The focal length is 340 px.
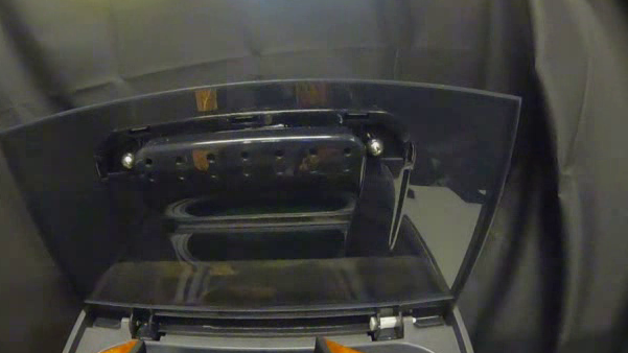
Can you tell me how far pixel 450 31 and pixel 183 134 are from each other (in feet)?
2.472

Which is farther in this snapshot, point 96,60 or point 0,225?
point 96,60

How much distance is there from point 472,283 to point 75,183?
42.36 inches

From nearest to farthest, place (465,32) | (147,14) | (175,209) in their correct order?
(175,209)
(147,14)
(465,32)

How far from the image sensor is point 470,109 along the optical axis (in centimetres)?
20.2

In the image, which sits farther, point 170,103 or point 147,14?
point 147,14

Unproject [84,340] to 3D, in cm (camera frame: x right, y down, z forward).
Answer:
(-21.5, 18.1, 23.8)

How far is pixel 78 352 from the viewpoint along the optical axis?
22.4cm

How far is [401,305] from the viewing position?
0.278 metres

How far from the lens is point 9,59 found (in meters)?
0.554

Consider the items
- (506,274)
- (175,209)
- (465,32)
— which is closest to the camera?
(175,209)

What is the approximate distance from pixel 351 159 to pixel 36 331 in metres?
0.317

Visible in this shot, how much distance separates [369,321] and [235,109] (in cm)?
22.5

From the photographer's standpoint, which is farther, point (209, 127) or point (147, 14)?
point (147, 14)

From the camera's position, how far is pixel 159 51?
660 millimetres

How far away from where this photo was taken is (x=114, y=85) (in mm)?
672

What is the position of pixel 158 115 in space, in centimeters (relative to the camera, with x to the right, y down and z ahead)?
(-9.3, -4.5, 19.2)

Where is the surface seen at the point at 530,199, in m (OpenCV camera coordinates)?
(0.563, 0.046, 0.749)

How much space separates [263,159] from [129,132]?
90 mm

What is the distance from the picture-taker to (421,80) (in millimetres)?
750

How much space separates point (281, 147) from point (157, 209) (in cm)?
10.6

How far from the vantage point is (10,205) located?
205mm

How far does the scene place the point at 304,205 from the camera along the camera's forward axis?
0.230 metres
